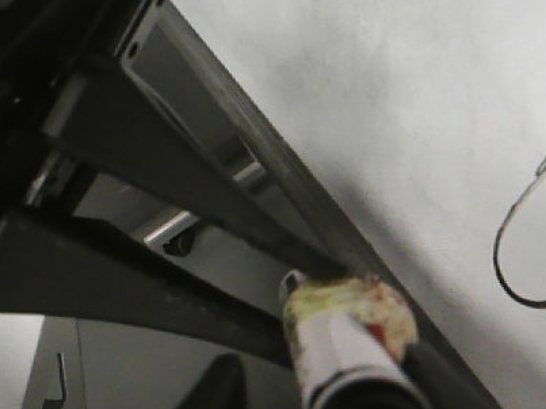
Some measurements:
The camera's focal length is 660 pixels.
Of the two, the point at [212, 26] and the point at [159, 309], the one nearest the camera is the point at [159, 309].
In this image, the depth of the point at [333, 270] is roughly 15.1cm.
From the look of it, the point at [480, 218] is 23.3cm from the camera.
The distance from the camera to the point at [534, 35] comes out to 20.8cm.
